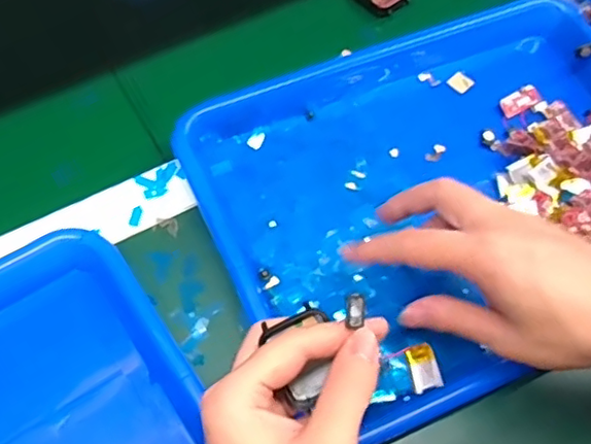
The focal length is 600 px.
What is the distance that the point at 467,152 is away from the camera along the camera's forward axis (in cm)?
44.2

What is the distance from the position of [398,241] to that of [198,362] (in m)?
0.143

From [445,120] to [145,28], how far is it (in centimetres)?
80.1

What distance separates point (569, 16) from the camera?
1.565ft

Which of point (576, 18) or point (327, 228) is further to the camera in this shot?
point (576, 18)

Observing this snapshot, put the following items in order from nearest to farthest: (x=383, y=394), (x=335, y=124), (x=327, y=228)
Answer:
(x=383, y=394) → (x=327, y=228) → (x=335, y=124)

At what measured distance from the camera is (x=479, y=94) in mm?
468

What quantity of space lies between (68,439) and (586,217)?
353mm

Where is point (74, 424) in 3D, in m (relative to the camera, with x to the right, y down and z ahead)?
(-0.131, 0.121, 0.346)

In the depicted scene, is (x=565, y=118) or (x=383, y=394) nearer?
(x=383, y=394)

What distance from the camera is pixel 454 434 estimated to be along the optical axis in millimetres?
349

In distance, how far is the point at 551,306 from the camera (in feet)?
0.944

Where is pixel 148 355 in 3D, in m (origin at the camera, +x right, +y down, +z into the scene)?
(-0.087, 0.080, 0.350)

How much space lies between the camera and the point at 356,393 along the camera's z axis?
0.249 metres

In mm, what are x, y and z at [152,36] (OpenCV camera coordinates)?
(-262, -333, 1121)

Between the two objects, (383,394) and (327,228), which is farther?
(327,228)

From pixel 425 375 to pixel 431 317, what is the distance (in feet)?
0.166

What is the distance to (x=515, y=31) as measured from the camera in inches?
19.26

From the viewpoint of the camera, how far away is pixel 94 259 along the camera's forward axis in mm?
364

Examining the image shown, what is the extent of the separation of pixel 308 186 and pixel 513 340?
17.5 centimetres

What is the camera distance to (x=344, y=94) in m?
0.458

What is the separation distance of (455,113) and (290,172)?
13.6 cm

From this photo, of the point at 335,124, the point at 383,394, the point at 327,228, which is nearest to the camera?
the point at 383,394
